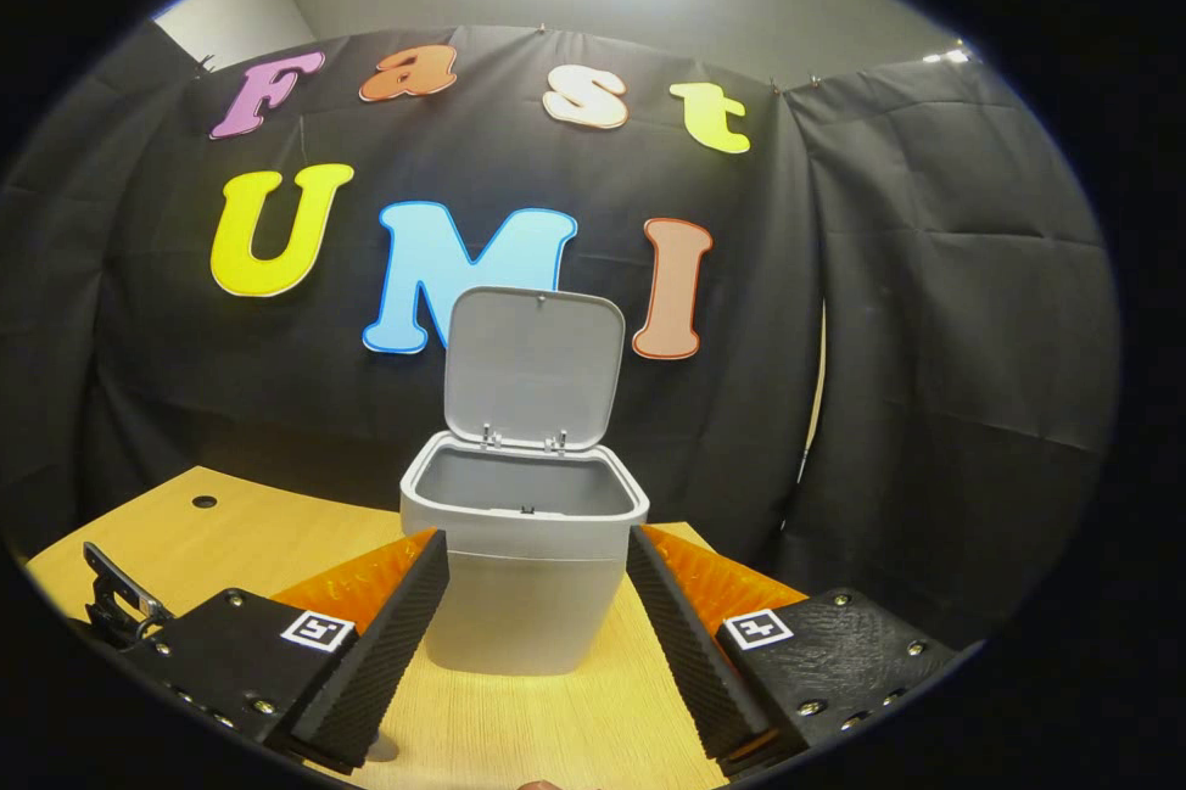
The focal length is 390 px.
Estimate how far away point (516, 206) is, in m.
0.610
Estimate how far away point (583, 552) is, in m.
0.255
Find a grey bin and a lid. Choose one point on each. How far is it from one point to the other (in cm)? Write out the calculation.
Grey bin: pixel (515, 480), depth ≈ 43.6 cm
Lid: pixel (537, 340), depth ≈ 40.3 cm
Gap across the image ≈ 18.4 cm
Depth gap = 43.6 − 40.3 = 3.3 cm
Distance = √(gap across the image² + depth gap²) = √(18.4² + 3.3²) = 18.7 cm
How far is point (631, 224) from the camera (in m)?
0.639
